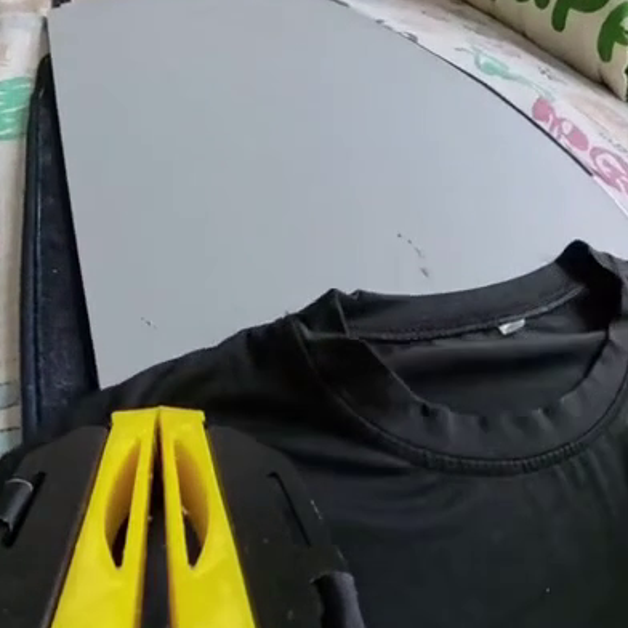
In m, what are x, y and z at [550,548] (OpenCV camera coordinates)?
(0.128, 0.107, 0.200)

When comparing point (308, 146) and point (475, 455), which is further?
point (308, 146)

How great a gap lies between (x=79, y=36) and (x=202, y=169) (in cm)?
46.6

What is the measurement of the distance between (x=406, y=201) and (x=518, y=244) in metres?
0.094

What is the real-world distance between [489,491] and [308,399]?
10.2 cm

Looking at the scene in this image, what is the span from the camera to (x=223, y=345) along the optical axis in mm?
223

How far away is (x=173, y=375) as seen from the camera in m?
0.206

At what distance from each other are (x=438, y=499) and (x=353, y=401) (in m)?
0.062

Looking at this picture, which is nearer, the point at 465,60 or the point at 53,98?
the point at 53,98

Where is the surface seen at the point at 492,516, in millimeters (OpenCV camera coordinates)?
(93, 91, 204)

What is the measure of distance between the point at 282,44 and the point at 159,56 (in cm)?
16.6

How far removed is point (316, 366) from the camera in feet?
0.719

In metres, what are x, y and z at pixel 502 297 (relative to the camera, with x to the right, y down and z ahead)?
(0.125, -0.014, 0.297)

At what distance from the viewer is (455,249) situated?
1.078 feet

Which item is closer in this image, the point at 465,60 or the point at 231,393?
the point at 231,393

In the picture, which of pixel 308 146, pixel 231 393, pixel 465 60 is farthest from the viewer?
pixel 465 60

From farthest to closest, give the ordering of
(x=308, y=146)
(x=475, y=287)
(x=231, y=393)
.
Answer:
1. (x=308, y=146)
2. (x=475, y=287)
3. (x=231, y=393)

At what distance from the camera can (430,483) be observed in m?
0.207

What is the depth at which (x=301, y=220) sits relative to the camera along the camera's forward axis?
0.317 m

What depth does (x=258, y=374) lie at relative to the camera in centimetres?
21.6

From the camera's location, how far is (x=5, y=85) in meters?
0.468

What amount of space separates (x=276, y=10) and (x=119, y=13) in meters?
0.264

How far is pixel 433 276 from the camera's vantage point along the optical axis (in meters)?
0.303
